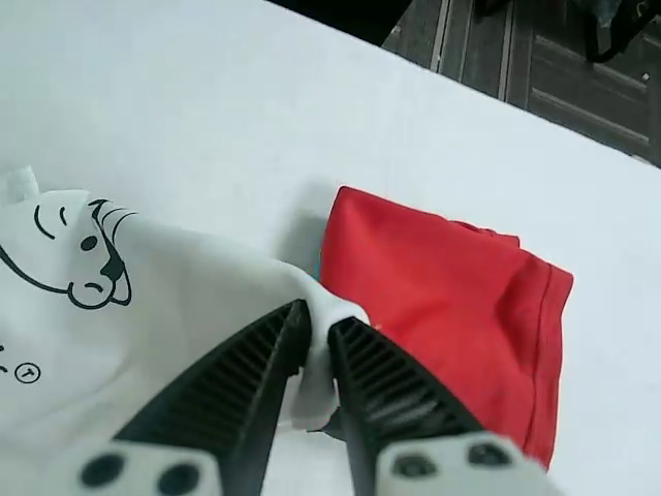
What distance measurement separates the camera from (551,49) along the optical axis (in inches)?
67.42

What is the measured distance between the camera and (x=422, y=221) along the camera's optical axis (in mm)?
323

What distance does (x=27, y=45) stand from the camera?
339 millimetres

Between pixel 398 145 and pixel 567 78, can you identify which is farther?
pixel 567 78

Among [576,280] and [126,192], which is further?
[576,280]

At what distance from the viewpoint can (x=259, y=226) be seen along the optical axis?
347 mm

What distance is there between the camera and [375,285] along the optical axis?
0.974ft

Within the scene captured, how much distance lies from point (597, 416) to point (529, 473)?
1.212 feet

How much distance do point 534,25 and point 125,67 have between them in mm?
1770

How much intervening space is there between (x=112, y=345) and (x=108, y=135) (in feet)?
0.56

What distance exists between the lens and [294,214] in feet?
1.18

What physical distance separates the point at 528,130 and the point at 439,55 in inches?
47.67

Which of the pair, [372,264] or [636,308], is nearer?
[372,264]

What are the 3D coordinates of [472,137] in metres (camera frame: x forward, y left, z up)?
(0.433, -0.123, 0.102)

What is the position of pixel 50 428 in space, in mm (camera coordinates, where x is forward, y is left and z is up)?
(224, 140, -87)

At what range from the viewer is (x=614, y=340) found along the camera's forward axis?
0.41 m

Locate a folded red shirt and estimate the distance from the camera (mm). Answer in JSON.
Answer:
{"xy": [445, 299], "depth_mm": 316}

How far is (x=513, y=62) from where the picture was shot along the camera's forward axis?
1.63 meters
